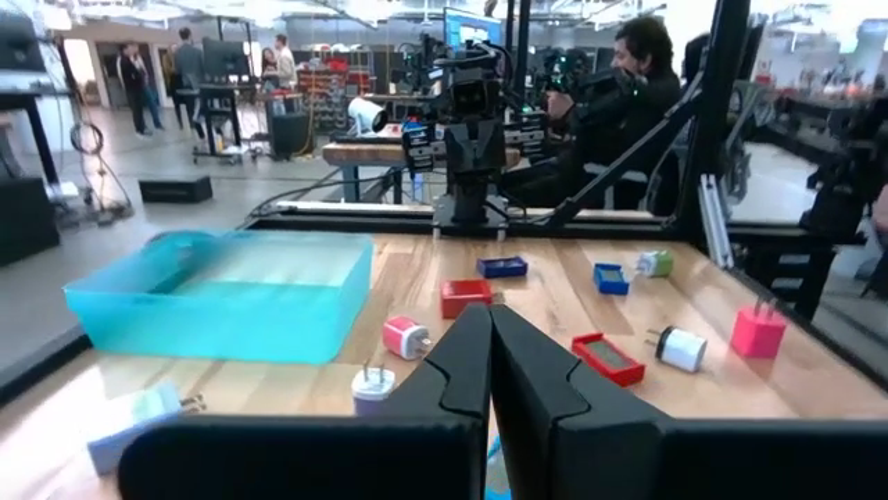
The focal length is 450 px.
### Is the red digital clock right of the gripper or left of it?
right

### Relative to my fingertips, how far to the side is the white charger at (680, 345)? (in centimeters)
right 20.4

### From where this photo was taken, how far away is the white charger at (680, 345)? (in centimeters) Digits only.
41.1

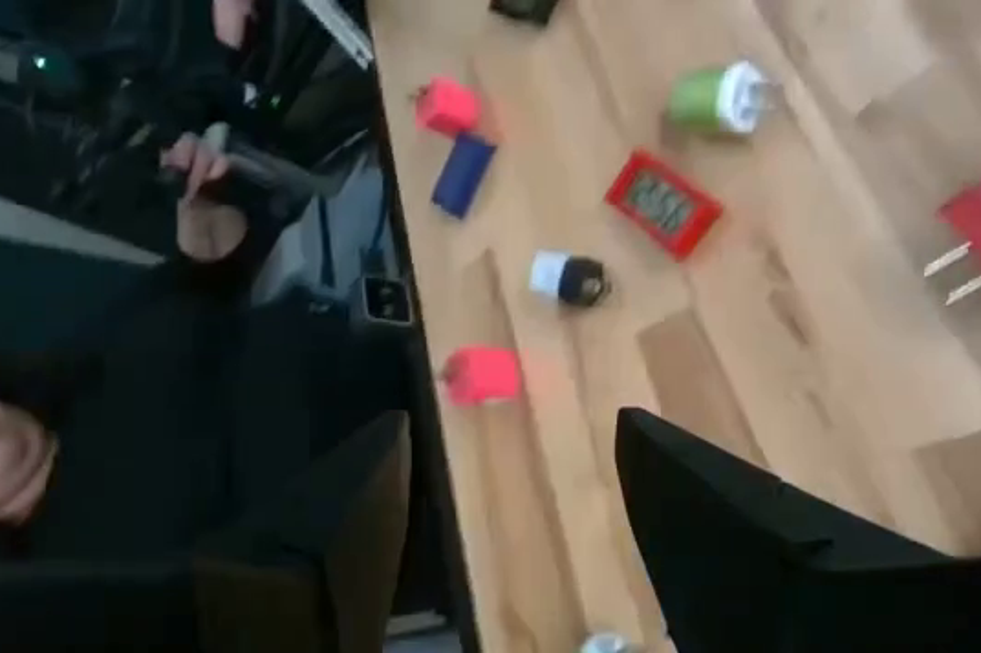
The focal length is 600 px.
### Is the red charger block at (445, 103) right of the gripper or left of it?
left

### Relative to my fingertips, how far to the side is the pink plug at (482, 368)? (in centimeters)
left 0.2

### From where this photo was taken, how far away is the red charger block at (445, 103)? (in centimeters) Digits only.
46.9

